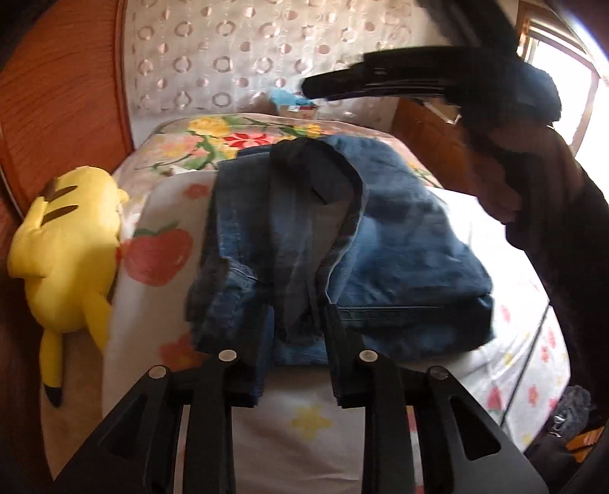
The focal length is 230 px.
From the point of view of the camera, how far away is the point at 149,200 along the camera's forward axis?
0.817ft

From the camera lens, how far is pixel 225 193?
0.209 m

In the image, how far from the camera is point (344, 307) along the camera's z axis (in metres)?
0.170

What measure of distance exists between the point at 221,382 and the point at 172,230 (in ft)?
0.675

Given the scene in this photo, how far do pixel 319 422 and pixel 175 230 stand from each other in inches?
8.89

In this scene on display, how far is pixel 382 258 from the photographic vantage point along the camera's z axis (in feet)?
0.640

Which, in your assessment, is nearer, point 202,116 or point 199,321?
point 199,321

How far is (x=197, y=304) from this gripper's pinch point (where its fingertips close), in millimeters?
70

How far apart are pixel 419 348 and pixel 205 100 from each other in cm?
204.5

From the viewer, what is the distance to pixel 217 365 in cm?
7.2

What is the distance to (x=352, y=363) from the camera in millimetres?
75

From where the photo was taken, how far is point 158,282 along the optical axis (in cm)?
18.5

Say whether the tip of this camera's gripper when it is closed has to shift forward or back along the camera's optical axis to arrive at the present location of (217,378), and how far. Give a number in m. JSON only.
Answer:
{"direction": "back", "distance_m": 0.065}

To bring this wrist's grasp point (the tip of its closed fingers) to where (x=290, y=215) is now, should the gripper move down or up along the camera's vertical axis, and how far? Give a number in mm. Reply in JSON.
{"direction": "up", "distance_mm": 67}

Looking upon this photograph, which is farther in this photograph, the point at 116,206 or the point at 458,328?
the point at 116,206

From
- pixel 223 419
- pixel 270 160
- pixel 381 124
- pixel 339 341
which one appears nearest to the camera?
pixel 223 419

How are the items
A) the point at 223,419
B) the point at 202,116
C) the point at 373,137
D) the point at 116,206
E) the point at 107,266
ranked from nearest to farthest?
the point at 223,419
the point at 107,266
the point at 116,206
the point at 202,116
the point at 373,137

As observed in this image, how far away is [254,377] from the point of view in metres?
0.071

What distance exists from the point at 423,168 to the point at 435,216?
1.170 metres

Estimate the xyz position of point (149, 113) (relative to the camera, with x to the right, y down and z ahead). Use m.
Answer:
(-1.232, -1.185, 1.397)

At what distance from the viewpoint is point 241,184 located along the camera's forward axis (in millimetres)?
216

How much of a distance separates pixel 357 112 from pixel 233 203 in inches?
81.79

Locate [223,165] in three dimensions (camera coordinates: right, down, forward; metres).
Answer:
(-0.078, -0.096, 0.229)

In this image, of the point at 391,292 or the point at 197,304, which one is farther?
the point at 391,292

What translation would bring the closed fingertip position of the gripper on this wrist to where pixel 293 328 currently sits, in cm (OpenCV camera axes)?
(-0.3, 1.0, 1.2)

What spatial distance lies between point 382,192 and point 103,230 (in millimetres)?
491

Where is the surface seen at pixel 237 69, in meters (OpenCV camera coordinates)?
(-0.465, -1.434, 1.346)
